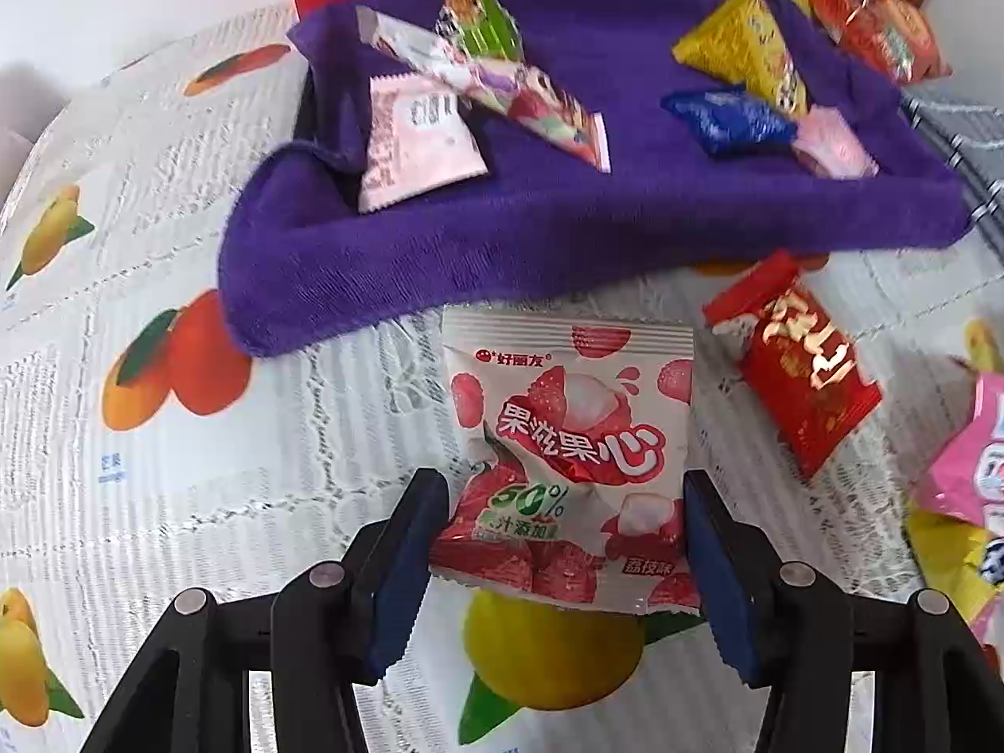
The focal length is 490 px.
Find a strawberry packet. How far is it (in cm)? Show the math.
Pixel: (570, 411)
Endpoints: (563, 605), (578, 319)
Size in pixels = √((578 − 563)² + (605 − 319)²) = 286 px
Actual size ≈ 6.8 cm
Depth = focal length × actual size / size in pixels = 490 × 6.8 / 286 = 11.7 cm
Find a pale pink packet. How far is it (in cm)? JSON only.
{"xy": [420, 148], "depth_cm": 18.0}
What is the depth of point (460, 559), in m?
0.103
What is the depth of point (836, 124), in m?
0.214
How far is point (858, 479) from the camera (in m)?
0.153
